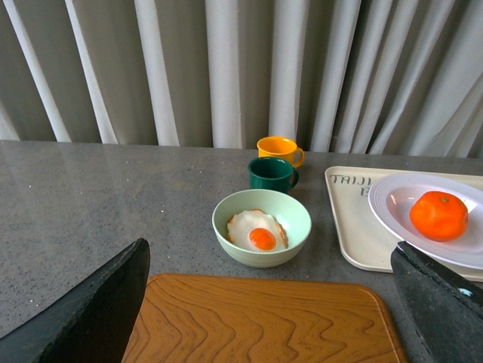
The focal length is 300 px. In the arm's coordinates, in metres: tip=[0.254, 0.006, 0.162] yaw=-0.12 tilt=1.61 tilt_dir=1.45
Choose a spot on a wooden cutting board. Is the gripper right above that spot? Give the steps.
Wooden cutting board: pixel (195, 318)
Spot straight below the gripper: below the image
Gap right in the image ≈ -0.052 m
Gap up in the image ≈ 0.136 m
Image right, in the arm's axes = (cos(yaw), sin(yaw)) = (cos(-0.12), sin(-0.12)) = (0.993, -0.120)
Image up, in the arm's axes = (-sin(yaw), cos(yaw)) = (0.120, 0.993)
Move = gap right × image right + gap up × image up = -0.052 × (0.993, -0.120) + 0.136 × (0.120, 0.993) = (-0.035, 0.141) m
Goal = tip + move = (0.254, 0.006) + (-0.035, 0.141) = (0.219, 0.147) m
Length of the move = √((-0.035)² + 0.141²) = 0.145 m
Lined up (within 0.02 m)? 0.145 ≥ 0.02, so no
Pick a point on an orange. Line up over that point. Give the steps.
Orange: pixel (438, 215)
Spot straight below the gripper: below the image
Gap right in the image ≈ 0.268 m
Gap up in the image ≈ 0.267 m
Image right, in the arm's axes = (cos(yaw), sin(yaw)) = (cos(-0.12), sin(-0.12)) = (0.993, -0.120)
Image up, in the arm's axes = (-sin(yaw), cos(yaw)) = (0.120, 0.993)
Move = gap right × image right + gap up × image up = 0.268 × (0.993, -0.120) + 0.267 × (0.120, 0.993) = (0.298, 0.233) m
Goal = tip + move = (0.254, 0.006) + (0.298, 0.233) = (0.552, 0.239) m
Length of the move = √(0.298² + 0.233²) = 0.378 m
Lined up before moving (within 0.02 m)? 0.378 ≥ 0.02, so no
